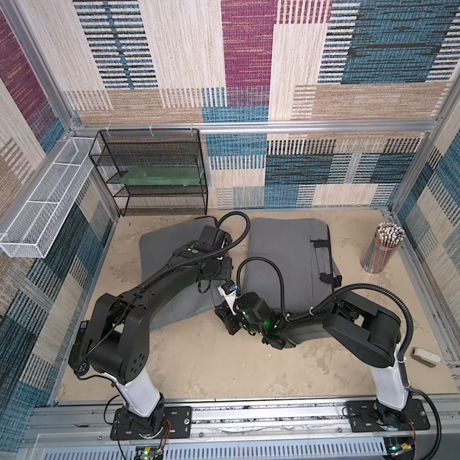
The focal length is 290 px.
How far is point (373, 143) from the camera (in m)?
1.05
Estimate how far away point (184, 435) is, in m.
0.73
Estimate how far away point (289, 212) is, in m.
1.26
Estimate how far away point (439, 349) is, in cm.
87.2
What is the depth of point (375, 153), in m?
1.07
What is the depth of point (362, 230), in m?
1.19
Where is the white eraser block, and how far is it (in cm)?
(428, 358), 81.5 cm
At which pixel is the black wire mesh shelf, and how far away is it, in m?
(149, 171), 0.996 m
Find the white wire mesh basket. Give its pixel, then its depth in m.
(29, 233), 0.713 m
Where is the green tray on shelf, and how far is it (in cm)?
(163, 176), 95.1 cm
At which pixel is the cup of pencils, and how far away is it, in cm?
(388, 236), 90.0 cm
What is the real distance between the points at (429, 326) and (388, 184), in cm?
56.8
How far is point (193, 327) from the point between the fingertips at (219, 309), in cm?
10.0
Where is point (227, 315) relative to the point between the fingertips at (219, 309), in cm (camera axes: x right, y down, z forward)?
3.3, -0.6, -10.0
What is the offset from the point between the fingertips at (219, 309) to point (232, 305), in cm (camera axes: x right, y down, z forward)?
4.5, -3.6, -10.8
